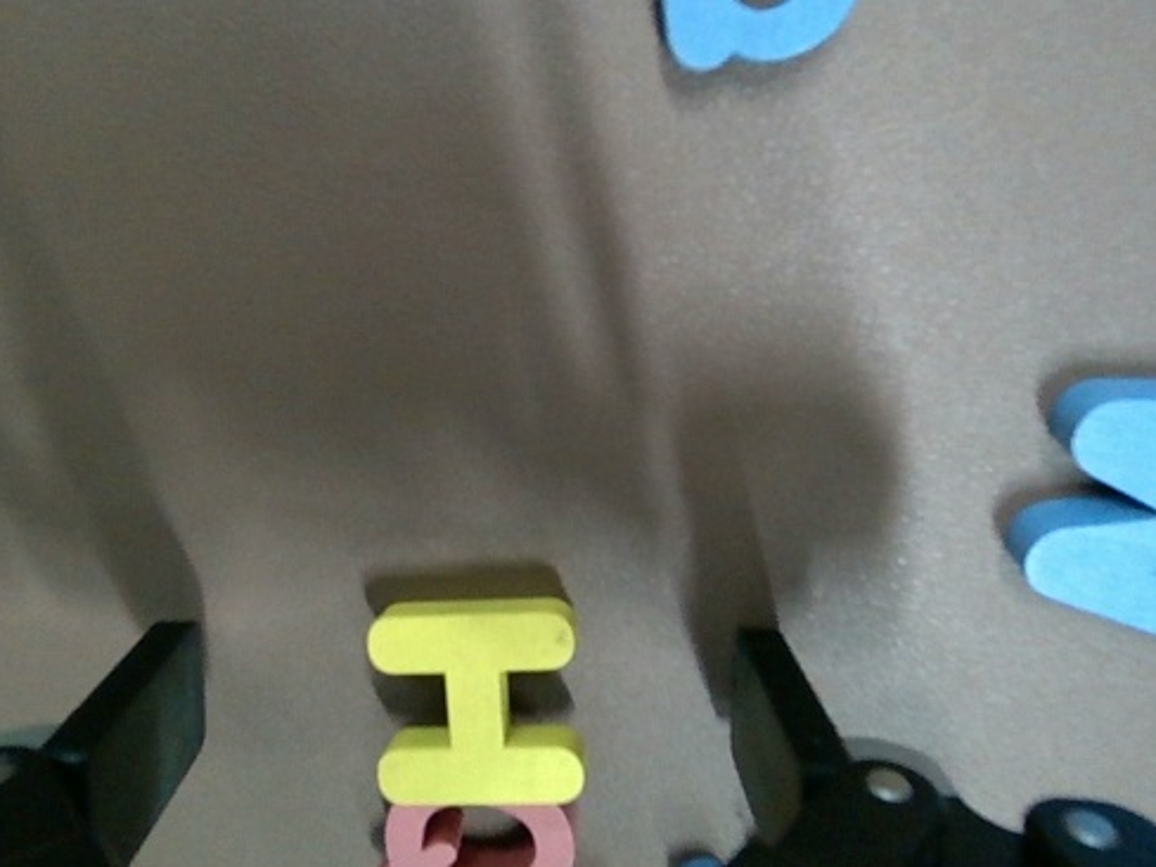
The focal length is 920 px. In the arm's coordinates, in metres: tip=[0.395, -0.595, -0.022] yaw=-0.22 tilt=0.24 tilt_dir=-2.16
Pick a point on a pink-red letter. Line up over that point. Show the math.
Pink-red letter: pixel (484, 849)
Going straight down, the gripper lands at: (468, 676)
Error right in the picture ≈ 0.004 m
Error up in the picture ≈ -0.025 m
Picture right, in the arm's axes = (cos(yaw), sin(yaw)) = (cos(-0.22), sin(-0.22)) = (0.976, -0.218)
Picture up, in the arm's axes = (-sin(yaw), cos(yaw)) = (0.218, 0.976)
Move = error right × picture right + error up × picture up = 0.004 × (0.976, -0.218) + (-0.025) × (0.218, 0.976) = (-0.002, -0.025) m
Target = tip + move = (0.395, -0.595) + (-0.002, -0.025) = (0.393, -0.620) m
Length of the move = √((-0.002)² + (-0.025)²) = 0.025 m
Lined up before the move (within 0.02 m)? 0.025 ≥ 0.02, so no
